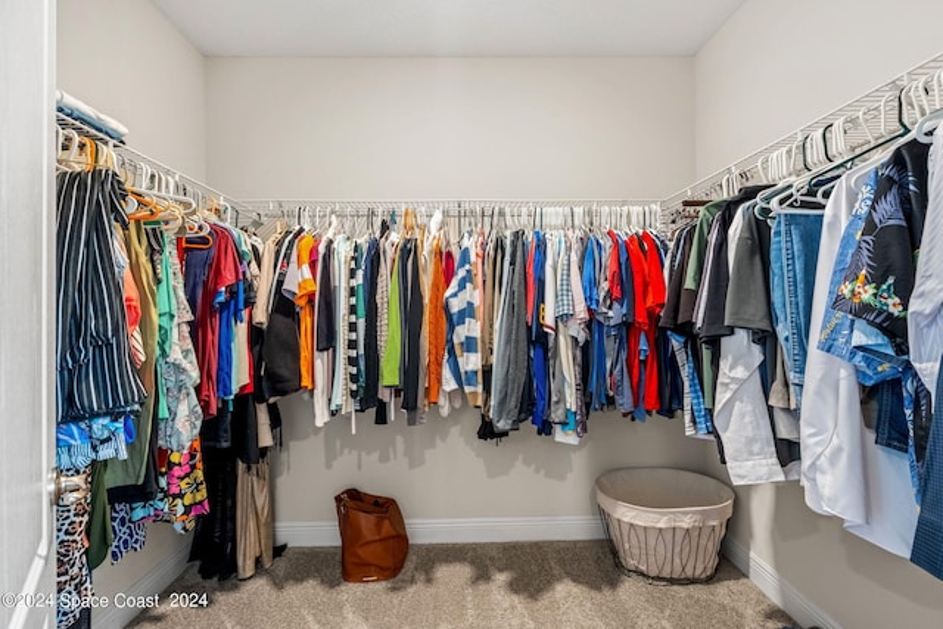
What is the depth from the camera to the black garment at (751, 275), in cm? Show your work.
Edge pixels: (749, 203), (749, 330)
Physical size parallel to the image plane ≈ 38.8 cm
Apparent size = 330 - 203 = 127 px
Focal length ≈ 420 px
Depth = focal length × physical size / apparent size = 420 × 38.8 / 127 = 128.3 cm
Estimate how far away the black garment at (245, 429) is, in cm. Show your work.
Edge pixels: (240, 395), (249, 464)
Physical size parallel to the image plane ≈ 31.2 cm
Apparent size = √((249 - 240)² + (464 - 395)²) = 70 px
Depth = focal length × physical size / apparent size = 420 × 31.2 / 70 = 187.2 cm
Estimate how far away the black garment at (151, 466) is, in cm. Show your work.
Edge pixels: (158, 404), (108, 502)
Physical size parallel to the image plane ≈ 33.2 cm
Apparent size = √((158 - 108)² + (502 - 404)²) = 110 px
Depth = focal length × physical size / apparent size = 420 × 33.2 / 110 = 126.8 cm
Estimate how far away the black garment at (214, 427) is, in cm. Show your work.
Edge pixels: (222, 401), (221, 448)
Physical size parallel to the image plane ≈ 19.7 cm
Apparent size = √((222 - 221)² + (448 - 401)²) = 47 px
Depth = focal length × physical size / apparent size = 420 × 19.7 / 47 = 176.0 cm
